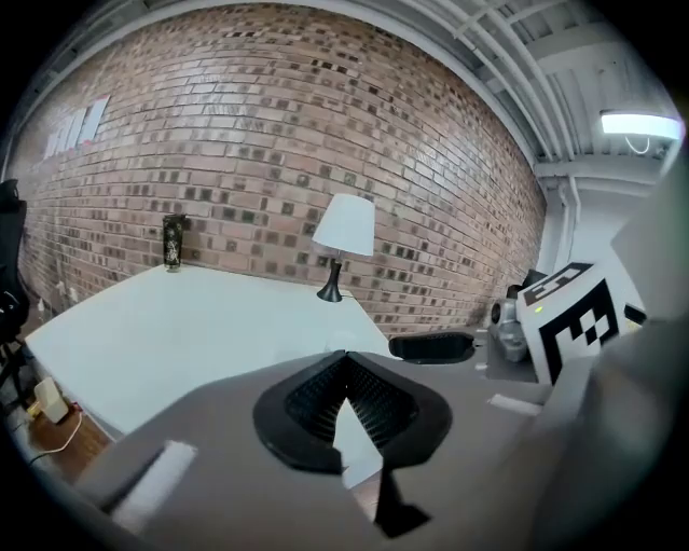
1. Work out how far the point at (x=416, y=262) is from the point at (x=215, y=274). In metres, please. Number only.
0.92
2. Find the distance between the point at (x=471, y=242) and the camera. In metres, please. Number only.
0.91
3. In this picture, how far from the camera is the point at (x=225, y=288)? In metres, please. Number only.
0.46
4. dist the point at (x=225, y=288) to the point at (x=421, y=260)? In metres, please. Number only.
0.88
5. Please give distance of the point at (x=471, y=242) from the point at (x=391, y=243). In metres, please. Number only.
0.65
